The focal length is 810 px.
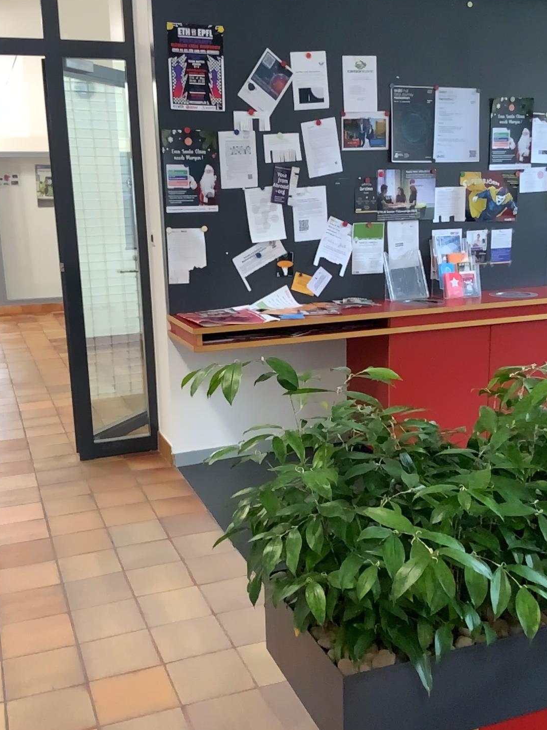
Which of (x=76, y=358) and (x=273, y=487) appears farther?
(x=76, y=358)

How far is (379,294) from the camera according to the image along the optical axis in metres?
4.80

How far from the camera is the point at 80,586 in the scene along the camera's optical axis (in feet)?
10.6

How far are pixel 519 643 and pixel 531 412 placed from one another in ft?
1.72

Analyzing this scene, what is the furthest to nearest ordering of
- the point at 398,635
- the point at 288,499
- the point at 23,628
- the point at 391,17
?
the point at 391,17
the point at 23,628
the point at 288,499
the point at 398,635

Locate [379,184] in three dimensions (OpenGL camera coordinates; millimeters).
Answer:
(624, 1060, -4752)

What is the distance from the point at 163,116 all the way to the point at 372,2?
53.8 inches

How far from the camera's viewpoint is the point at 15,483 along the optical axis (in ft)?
14.5

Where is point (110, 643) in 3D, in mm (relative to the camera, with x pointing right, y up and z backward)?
(-568, -969, -2808)

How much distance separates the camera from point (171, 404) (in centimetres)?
462

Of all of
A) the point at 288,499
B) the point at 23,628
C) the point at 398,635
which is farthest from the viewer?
the point at 23,628

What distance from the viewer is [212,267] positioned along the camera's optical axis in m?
4.52

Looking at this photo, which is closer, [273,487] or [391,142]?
[273,487]

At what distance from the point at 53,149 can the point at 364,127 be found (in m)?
1.77

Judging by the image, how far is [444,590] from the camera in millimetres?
1520

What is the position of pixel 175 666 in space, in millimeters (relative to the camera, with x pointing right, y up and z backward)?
(-326, -996, -2666)

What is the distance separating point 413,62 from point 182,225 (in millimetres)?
1664

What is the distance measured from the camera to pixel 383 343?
14.9 feet

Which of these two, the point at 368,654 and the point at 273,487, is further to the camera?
the point at 273,487

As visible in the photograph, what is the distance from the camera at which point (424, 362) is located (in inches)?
180

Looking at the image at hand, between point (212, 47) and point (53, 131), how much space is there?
1020 millimetres

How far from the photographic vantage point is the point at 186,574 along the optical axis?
3.30m

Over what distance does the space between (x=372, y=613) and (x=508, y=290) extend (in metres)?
3.58
